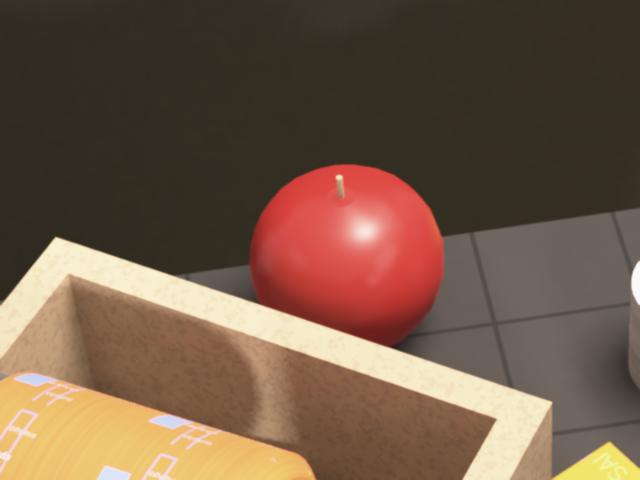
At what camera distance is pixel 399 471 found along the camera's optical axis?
30.39 inches

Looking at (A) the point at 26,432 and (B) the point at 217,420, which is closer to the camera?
(A) the point at 26,432

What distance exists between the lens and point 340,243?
79.9 centimetres

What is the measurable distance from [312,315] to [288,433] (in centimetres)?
4.7

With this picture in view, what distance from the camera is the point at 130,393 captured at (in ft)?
2.697

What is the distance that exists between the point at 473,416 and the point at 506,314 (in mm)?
133

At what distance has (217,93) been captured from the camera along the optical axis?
4.003 feet

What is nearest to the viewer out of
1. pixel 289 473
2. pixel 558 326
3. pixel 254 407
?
pixel 289 473

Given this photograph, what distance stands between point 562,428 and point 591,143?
49.6 cm

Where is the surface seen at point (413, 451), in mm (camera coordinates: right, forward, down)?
(33, 759, 75)

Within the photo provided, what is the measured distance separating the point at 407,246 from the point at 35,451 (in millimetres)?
195

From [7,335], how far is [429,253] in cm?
16.4

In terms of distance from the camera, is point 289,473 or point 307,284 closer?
point 289,473

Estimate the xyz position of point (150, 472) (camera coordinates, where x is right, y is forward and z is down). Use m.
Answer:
(-0.052, 0.654, 0.071)

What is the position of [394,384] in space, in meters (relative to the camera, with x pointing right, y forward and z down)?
(0.026, 0.737, 0.050)

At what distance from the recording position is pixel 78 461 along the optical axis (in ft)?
2.169

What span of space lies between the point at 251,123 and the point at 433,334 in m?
0.411

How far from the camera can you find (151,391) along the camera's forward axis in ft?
2.670

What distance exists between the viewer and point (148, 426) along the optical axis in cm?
67.3

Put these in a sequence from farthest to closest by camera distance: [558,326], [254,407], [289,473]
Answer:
[558,326] > [254,407] > [289,473]

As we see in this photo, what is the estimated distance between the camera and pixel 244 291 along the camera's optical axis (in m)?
0.876

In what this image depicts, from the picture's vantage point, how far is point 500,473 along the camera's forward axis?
0.706m
